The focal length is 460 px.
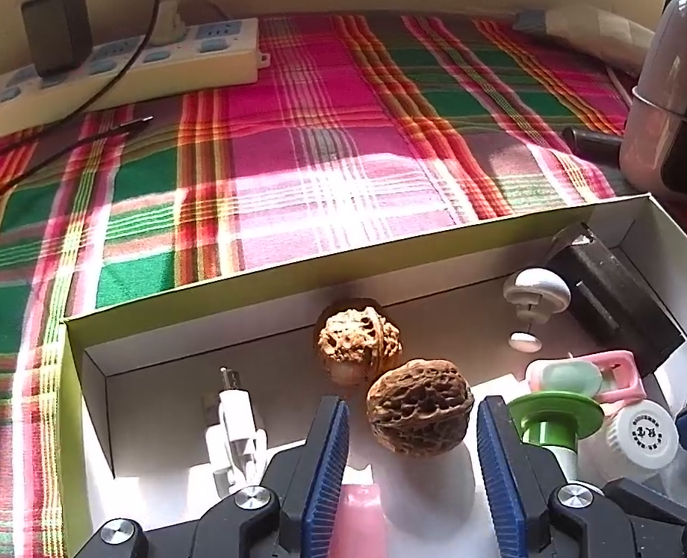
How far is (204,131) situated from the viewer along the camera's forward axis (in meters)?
0.253

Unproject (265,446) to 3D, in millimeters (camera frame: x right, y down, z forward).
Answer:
(-25, 51, 135)

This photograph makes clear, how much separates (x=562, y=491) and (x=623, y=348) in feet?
0.318

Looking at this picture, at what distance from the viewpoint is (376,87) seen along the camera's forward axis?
0.295 meters

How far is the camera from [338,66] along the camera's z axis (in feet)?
1.039

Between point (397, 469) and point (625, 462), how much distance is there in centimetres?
7.4

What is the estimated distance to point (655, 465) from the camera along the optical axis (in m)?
0.113

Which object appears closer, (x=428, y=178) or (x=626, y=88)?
(x=428, y=178)

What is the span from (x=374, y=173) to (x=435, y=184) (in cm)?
3.1

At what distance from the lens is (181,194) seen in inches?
8.54

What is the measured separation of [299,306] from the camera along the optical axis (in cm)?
15.8

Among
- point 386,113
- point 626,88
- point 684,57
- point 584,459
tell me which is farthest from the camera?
point 626,88

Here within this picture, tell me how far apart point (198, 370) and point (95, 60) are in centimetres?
26.8

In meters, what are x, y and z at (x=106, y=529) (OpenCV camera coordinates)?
(-0.047, 0.046, 0.070)

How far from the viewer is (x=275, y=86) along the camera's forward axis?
0.959ft

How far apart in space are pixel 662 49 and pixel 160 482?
29.2 cm

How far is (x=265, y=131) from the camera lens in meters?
0.249

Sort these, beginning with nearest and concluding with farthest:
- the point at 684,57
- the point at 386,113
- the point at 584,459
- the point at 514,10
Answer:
the point at 584,459, the point at 684,57, the point at 386,113, the point at 514,10

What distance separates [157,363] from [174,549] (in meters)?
0.095

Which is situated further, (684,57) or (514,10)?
(514,10)

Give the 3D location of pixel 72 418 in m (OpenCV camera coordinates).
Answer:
(-0.080, 0.039, 0.113)

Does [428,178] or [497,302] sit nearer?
[497,302]

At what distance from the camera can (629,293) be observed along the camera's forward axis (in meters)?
0.148
